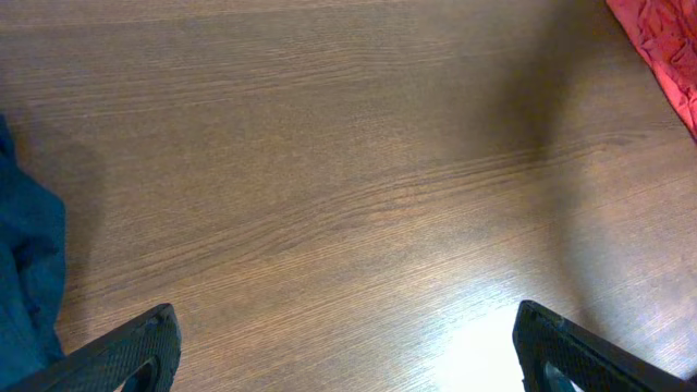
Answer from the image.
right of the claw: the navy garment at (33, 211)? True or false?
false

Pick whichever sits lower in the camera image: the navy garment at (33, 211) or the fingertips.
the fingertips

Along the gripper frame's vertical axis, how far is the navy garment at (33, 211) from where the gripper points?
5.5 centimeters down

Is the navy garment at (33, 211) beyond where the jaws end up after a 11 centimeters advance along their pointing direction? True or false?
true

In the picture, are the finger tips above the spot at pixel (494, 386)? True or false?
true

